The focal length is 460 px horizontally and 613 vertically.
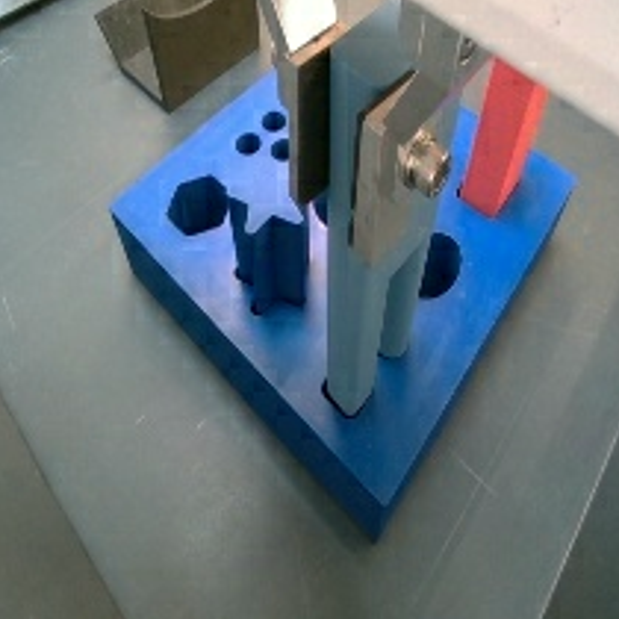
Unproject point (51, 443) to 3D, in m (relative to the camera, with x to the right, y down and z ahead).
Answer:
(-0.160, 0.062, 0.287)

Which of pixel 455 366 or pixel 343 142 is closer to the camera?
pixel 343 142

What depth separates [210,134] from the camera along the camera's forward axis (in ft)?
1.114

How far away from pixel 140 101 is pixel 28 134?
10.2 centimetres

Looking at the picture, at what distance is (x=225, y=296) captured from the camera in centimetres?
27.3

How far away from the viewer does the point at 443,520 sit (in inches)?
10.30

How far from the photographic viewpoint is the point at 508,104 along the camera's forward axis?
253 mm

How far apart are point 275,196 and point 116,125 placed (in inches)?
10.30

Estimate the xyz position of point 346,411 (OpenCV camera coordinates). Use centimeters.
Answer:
(1.8, 3.8, 23.2)

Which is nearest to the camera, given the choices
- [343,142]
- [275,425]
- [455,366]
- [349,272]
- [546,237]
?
[343,142]

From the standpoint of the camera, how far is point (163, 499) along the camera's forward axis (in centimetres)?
27.0

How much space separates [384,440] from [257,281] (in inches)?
3.56

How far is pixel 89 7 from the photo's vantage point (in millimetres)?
522

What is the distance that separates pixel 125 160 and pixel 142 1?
0.500ft

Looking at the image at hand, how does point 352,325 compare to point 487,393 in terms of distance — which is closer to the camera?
point 352,325

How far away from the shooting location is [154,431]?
28.9 cm

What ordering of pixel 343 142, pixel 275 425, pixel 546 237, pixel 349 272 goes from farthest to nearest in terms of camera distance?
1. pixel 546 237
2. pixel 275 425
3. pixel 349 272
4. pixel 343 142

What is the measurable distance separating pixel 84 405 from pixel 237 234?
13.8 centimetres

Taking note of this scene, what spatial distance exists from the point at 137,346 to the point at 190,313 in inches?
2.08

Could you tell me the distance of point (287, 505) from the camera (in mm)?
268

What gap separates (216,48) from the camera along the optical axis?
442 mm

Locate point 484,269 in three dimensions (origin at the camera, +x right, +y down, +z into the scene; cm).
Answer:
(10.7, -1.8, 27.9)

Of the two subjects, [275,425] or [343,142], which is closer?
[343,142]
